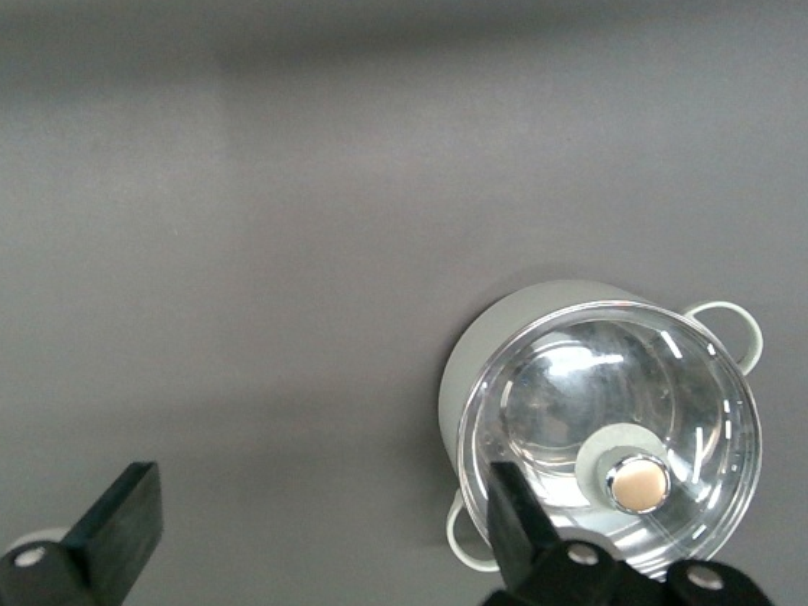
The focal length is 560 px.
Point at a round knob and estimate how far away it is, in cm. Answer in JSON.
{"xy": [639, 478], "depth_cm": 38.5}
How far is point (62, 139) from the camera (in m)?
0.568
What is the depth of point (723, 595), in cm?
9.1
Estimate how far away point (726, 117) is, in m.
0.539
